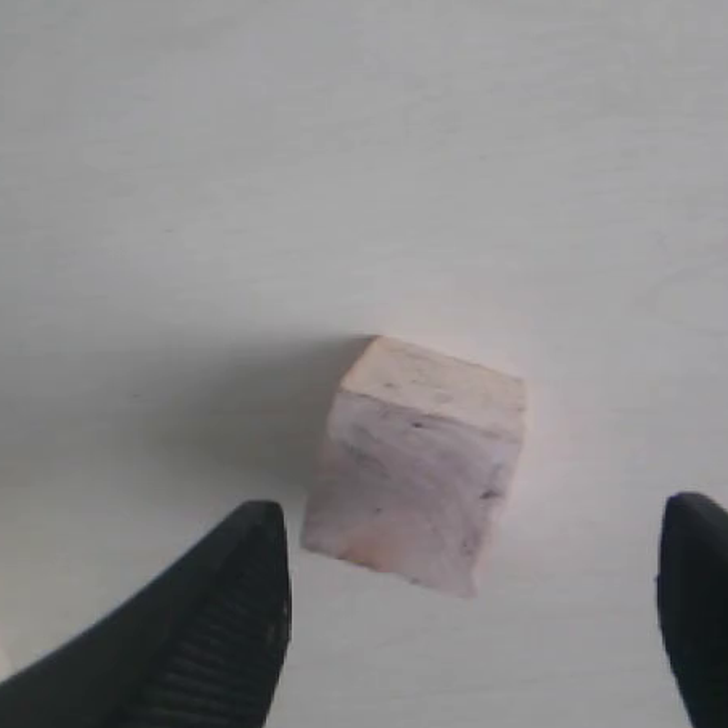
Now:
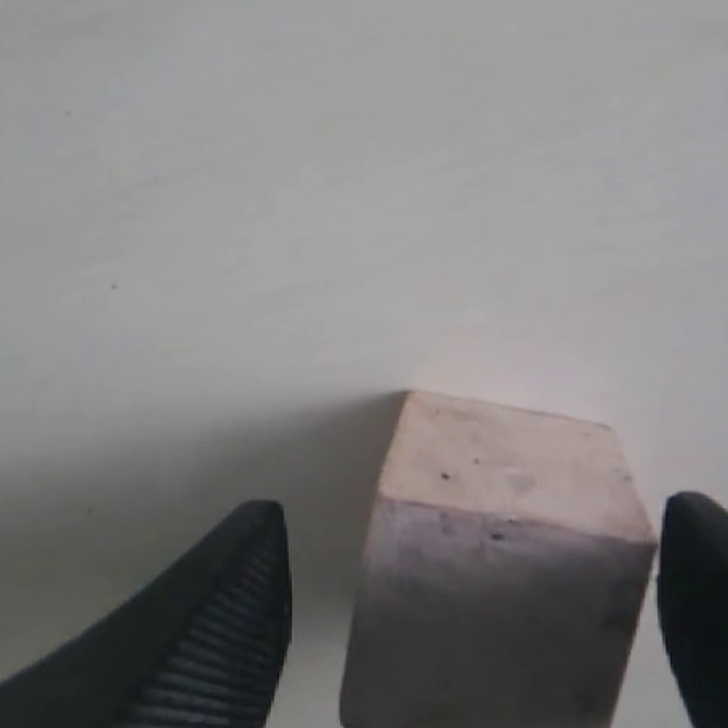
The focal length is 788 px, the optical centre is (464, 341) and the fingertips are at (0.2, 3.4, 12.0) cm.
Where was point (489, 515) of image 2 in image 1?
[413, 409]
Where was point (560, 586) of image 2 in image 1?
[453, 460]
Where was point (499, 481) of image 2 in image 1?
[427, 394]
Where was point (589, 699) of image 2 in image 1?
[470, 546]
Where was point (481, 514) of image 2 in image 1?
[408, 408]
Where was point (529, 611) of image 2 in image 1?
[430, 475]
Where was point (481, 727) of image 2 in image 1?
[395, 557]
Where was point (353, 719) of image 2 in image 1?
[310, 543]
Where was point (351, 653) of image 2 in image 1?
[312, 497]
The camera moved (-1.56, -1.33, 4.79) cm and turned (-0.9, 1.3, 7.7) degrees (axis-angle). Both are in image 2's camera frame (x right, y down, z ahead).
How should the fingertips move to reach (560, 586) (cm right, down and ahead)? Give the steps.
In image 1: (453, 460)
Lens distortion: small
Corrected for the turn = (453, 460) rotated by (0.9, -1.3, -7.7) degrees = (450, 449)
Disparity in y = 449 - 586 = -137 px
Pixels from centre = 449 - 341 = 108 px
Depth = (focal length * move down - pixels from centre * move ahead) / disparity = (788 * (-1.33) - 108 * 4.79) / (-137) = (-1048.04 - 517.32) / (-137) = -1565.36 / (-137) = 11.4 cm
Right of the camera = (x - centre x) * depth / focal length = (560 - 464) * 11.4 / 788 = 1.4 cm
Down from the camera = (y - centre y) * depth / focal length = (586 - 341) * 11.4 / 788 = 3.5 cm
From the fingertips = (right, down, depth) - fingertips = (1.4, 3.5, 11.4) - (0.2, 3.4, 12.0) = (1.2, 0.1, -0.6) cm
Would the fingertips close on that exact spot? yes
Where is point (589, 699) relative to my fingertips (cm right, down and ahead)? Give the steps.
In image 1: (470, 546)
Lens distortion: small
Corrected for the turn = (470, 546) rotated by (0.9, -1.3, -7.7) degrees = (479, 531)
Disparity in y = 531 - 699 = -168 px
Pixels from centre = 531 - 341 = 190 px
Depth = (focal length * move down - pixels from centre * move ahead) / disparity = (788 * (-1.33) - 190 * 4.79) / (-168) = (-1048.04 - 910.1) / (-168) = -1958.14 / (-168) = 11.7 cm
Right of the camera = (x - centre x) * depth / focal length = (589 - 464) * 11.7 / 788 = 1.9 cm
Down from the camera = (y - centre y) * depth / focal length = (699 - 341) * 11.7 / 788 = 5.3 cm
From the fingertips = (right, down, depth) - fingertips = (1.9, 5.3, 11.7) - (0.2, 3.4, 12.0) = (1.7, 1.9, -0.3) cm
Would the fingertips close on that exact spot? maybe
